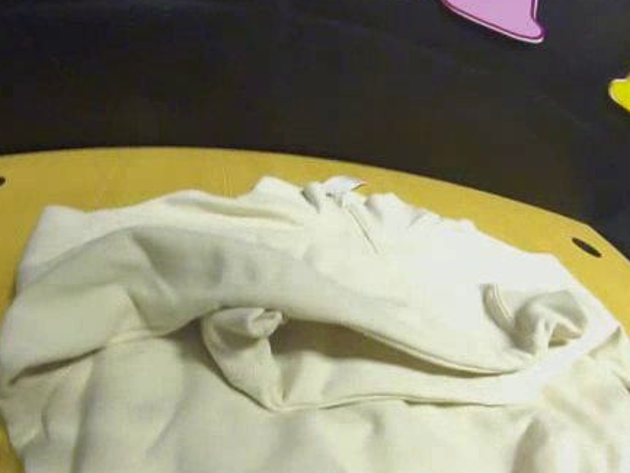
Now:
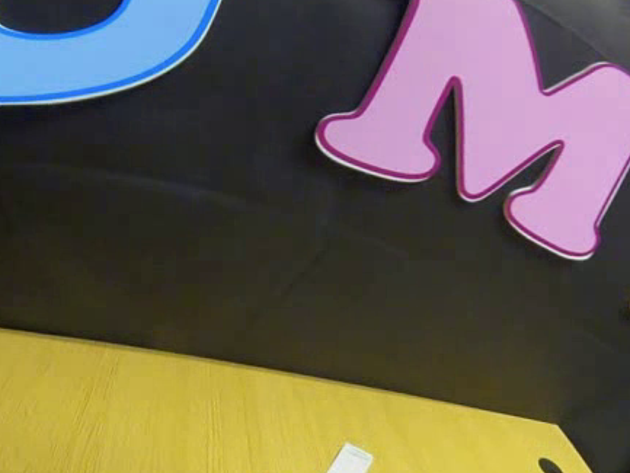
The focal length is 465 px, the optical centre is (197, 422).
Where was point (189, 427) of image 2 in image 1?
[188, 170]
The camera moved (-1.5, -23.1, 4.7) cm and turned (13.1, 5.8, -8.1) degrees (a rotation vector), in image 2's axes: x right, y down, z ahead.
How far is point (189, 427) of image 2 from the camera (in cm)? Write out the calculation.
Match in image 1: (188, 170)
Lens distortion: too large to triangulate
Depth by eye ≈ 50.0 cm
